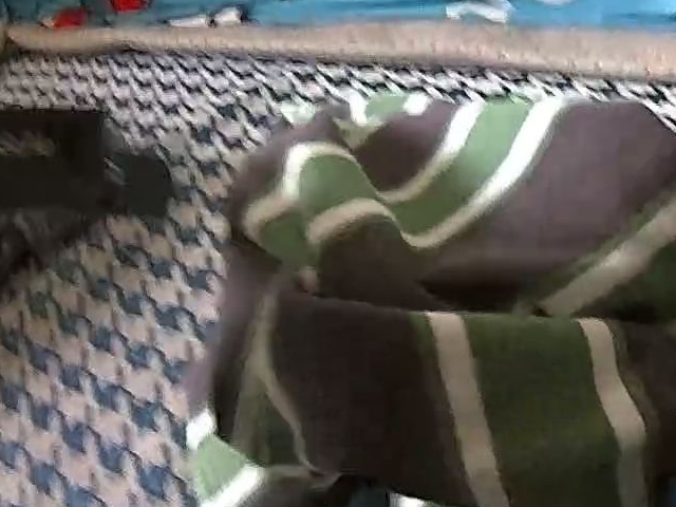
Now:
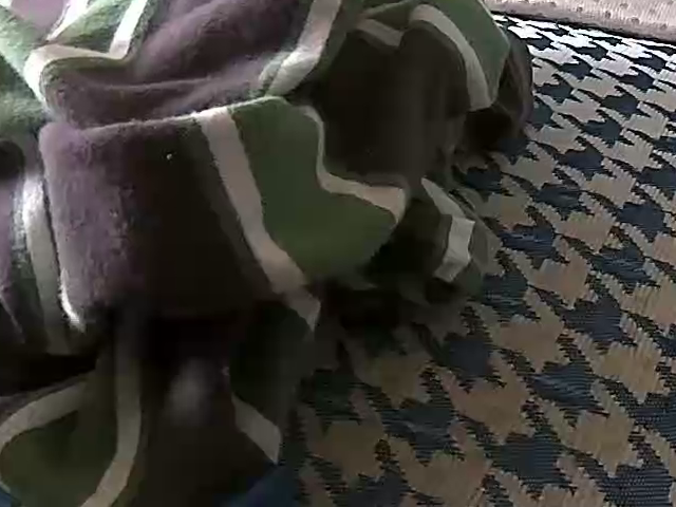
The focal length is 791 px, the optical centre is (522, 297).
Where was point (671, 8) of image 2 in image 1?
out of view
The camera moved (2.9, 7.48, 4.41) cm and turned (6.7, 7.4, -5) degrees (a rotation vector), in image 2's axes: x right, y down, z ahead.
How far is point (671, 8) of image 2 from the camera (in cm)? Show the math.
Same point in image 1: out of view, so can't triangulate
Depth by eye ~ 33.3 cm
